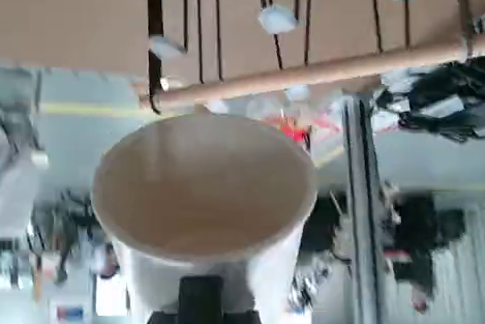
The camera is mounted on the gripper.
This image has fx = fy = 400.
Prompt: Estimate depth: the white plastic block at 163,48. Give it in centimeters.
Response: approximately 25.9 cm

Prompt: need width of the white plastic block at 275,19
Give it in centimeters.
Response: approximately 1.9 cm

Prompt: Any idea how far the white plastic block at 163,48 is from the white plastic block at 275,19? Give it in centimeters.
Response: approximately 7.5 cm

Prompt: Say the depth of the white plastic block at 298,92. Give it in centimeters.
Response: approximately 68.1 cm

